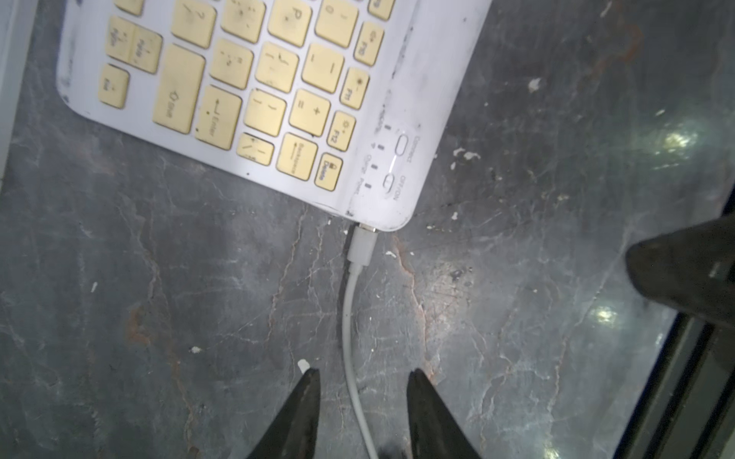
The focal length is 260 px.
Say whether the arm needs to shift left or right to align with the wireless keyboard located at (304, 94). left
How far should the end effector advance along its axis to be level with the wireless keyboard located at (304, 94)? about 55mm
